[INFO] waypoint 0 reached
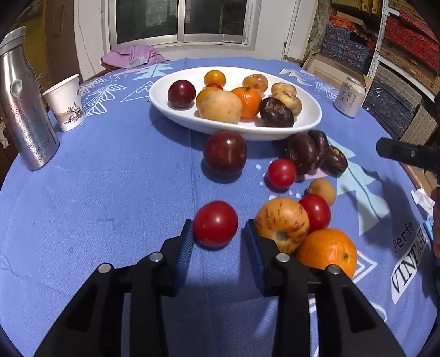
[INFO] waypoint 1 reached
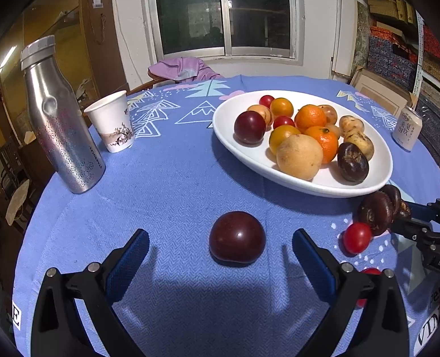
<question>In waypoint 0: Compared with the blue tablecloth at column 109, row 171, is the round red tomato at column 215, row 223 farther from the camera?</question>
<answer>No</answer>
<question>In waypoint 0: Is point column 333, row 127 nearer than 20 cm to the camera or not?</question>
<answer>No</answer>
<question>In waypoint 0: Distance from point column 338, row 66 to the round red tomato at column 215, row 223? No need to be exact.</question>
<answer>My estimate is 152 cm.</answer>
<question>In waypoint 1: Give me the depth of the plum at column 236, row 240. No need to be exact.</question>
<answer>I'd estimate 10 cm.</answer>
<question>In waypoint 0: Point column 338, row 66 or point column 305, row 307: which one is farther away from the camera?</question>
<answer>Probably point column 338, row 66.</answer>
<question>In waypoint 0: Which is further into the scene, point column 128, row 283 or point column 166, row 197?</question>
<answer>Point column 166, row 197 is further.</answer>
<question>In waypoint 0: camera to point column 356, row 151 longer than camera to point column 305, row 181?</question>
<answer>Yes</answer>
